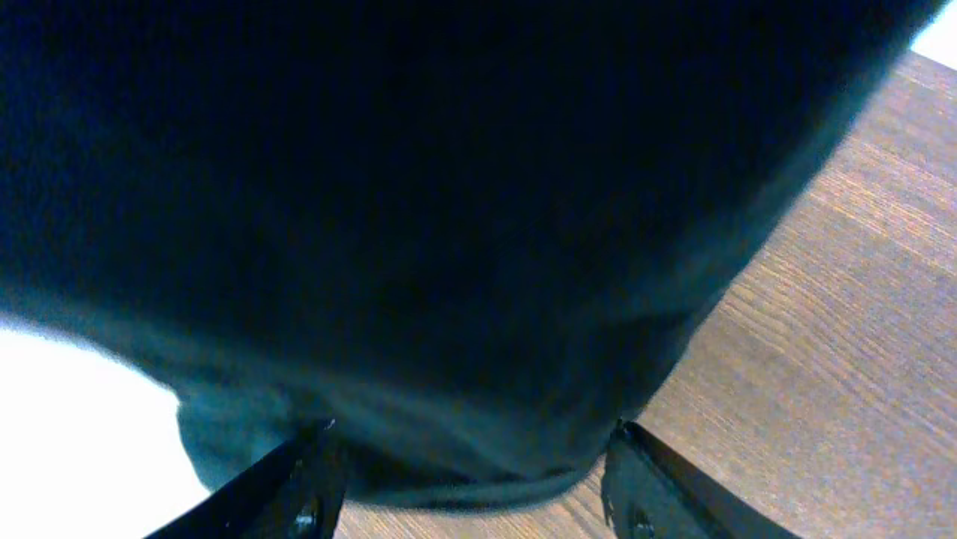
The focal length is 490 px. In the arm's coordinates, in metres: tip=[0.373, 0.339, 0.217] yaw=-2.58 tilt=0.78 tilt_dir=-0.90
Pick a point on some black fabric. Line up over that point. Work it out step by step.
Black fabric: pixel (506, 184)
Going straight down, the gripper lands at: (513, 443)
Gap right in the image ≈ 0.004 m
Gap up in the image ≈ 0.093 m
Image right, in the arm's axes = (cos(yaw), sin(yaw)) = (cos(-2.58), sin(-2.58)) = (-0.846, -0.533)
Image up, in the arm's axes = (-sin(yaw), cos(yaw)) = (0.533, -0.846)
Move = gap right × image right + gap up × image up = 0.004 × (-0.846, -0.533) + 0.093 × (0.533, -0.846) = (0.046, -0.081) m
Goal = tip + move = (0.373, 0.339) + (0.046, -0.081) = (0.419, 0.258) m
Distance to move = √(0.046² + (-0.081)²) = 0.093 m
Already lined up (within 0.02 m)? 0.093 ≥ 0.02, so no
